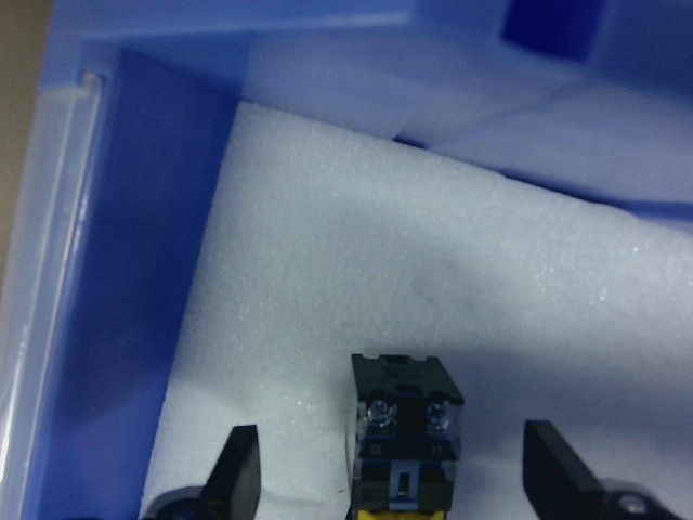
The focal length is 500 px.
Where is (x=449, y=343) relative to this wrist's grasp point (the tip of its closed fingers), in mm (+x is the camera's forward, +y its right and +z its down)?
(10, 22, -30)

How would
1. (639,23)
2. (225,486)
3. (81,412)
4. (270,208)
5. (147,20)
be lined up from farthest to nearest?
(270,208) → (81,412) → (225,486) → (147,20) → (639,23)

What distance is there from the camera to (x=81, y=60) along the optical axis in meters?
0.120

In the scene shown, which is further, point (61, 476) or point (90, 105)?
point (61, 476)

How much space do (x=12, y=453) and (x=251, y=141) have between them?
111mm

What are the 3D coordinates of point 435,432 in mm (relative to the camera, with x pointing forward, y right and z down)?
(139, 24, 47)

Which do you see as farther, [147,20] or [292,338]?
[292,338]

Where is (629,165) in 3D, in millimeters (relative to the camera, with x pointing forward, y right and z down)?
(98, 55, -19)

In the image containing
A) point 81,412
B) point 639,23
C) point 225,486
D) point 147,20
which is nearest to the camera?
point 639,23

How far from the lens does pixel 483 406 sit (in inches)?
6.85

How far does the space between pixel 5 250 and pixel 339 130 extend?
0.448 ft

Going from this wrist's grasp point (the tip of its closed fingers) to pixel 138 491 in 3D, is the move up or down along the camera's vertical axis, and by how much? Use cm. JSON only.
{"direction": "down", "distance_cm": 2.3}

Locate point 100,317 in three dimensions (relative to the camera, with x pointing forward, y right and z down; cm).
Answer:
(13.7, -6.8, 1.5)

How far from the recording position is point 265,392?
0.173 meters

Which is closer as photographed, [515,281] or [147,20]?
[147,20]

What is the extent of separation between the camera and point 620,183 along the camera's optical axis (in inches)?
4.78

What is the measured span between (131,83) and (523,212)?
4.78 inches

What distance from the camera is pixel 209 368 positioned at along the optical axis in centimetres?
17.2

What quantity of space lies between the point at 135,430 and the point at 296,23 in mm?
146

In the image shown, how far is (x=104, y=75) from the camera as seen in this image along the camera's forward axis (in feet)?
0.393

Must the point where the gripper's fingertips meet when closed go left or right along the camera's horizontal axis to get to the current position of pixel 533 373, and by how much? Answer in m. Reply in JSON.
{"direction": "right", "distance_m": 0.051}

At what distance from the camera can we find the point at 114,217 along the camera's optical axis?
13.1cm

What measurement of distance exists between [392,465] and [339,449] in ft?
0.139

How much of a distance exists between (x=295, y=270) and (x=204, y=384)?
0.051m

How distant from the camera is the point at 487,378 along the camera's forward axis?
0.566ft

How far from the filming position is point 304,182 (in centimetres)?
16.3

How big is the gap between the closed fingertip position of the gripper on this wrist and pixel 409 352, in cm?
3.0
